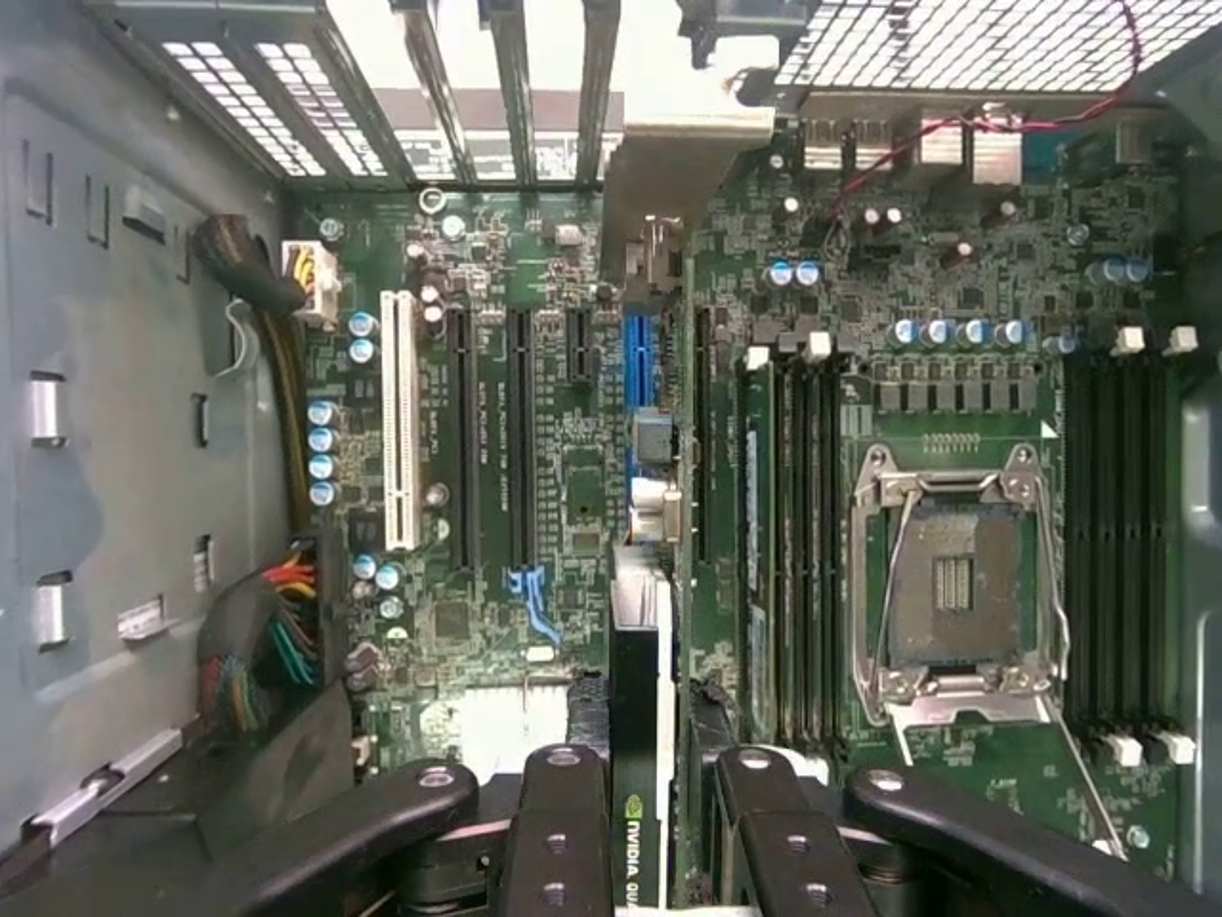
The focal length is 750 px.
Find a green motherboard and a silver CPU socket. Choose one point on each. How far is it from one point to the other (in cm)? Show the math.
Green motherboard: at (575, 497), depth ~ 26.6 cm
Silver CPU socket: at (953, 593), depth ~ 27.4 cm
Gap in the image plane ~ 14.3 cm
Depth gap = 27.4 - 26.6 = 0.8 cm
Distance = sqrt(gap in the image plane**2 + depth gap**2) = sqrt(14.3**2 + 0.8**2) = 14.3 cm
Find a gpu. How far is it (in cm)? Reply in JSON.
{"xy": [634, 763], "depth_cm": 12.9}
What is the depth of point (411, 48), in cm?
17.2
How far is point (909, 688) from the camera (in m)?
0.271
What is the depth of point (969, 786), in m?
0.279
